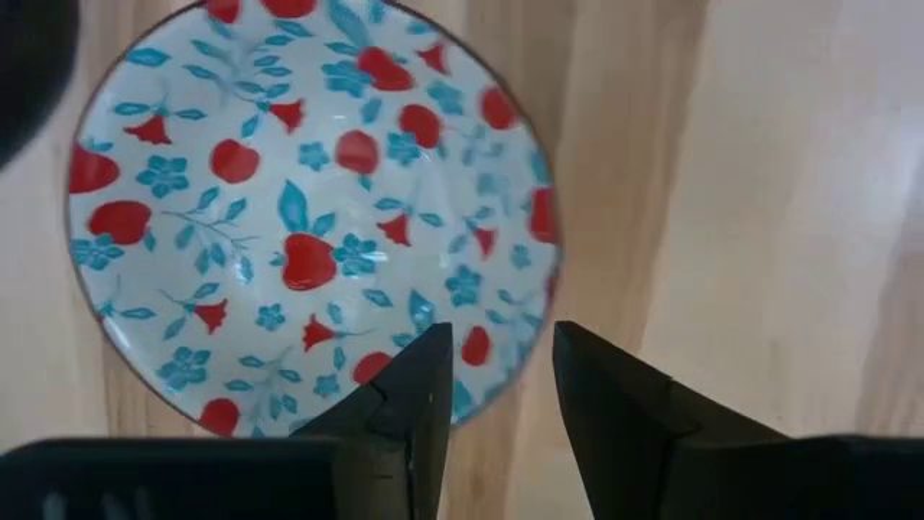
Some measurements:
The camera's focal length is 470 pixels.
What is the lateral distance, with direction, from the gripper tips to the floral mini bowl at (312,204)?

Roughly 2.4in left for the floral mini bowl at (312,204).

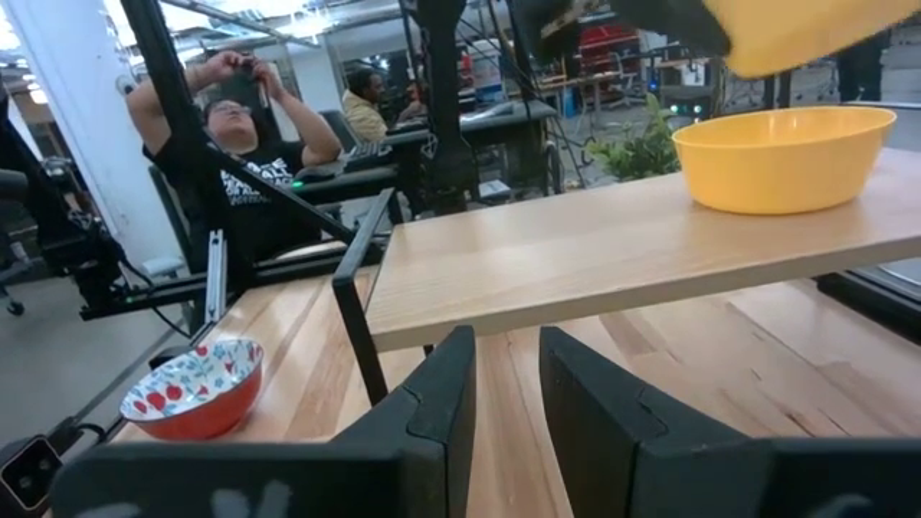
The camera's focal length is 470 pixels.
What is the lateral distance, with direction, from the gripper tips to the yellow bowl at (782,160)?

Roughly 6.7in right for the yellow bowl at (782,160).

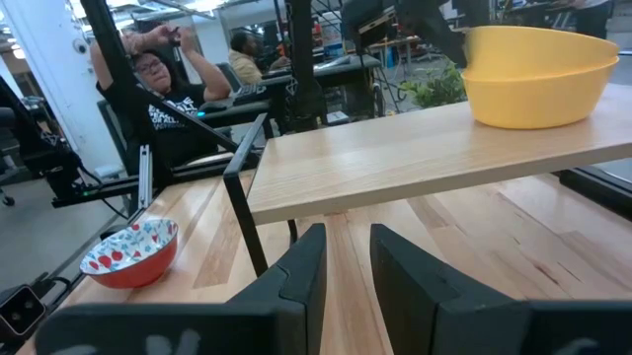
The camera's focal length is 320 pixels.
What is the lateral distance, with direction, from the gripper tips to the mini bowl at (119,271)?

Roughly 9.6in left for the mini bowl at (119,271).

